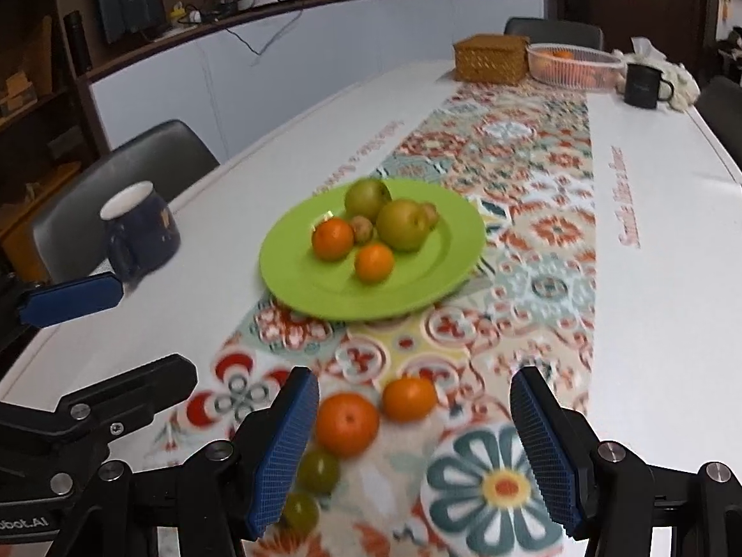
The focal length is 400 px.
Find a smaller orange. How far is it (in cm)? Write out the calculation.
Location: (332, 238)
Endpoints: (311, 239), (354, 239)
Apparent span = 354 − 311 = 43 px
Physical span ≈ 4.0 cm
Distance from the camera = focal length × physical span / apparent span = 400 × 4.0 / 43 = 37.2 cm
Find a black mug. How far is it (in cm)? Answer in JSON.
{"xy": [644, 79], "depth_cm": 68.0}
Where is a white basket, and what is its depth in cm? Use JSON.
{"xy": [591, 71], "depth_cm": 77.6}
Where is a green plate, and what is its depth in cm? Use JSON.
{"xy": [314, 287], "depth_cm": 33.9}
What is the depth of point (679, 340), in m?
0.27
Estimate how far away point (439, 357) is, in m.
0.28
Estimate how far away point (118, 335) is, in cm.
31.9
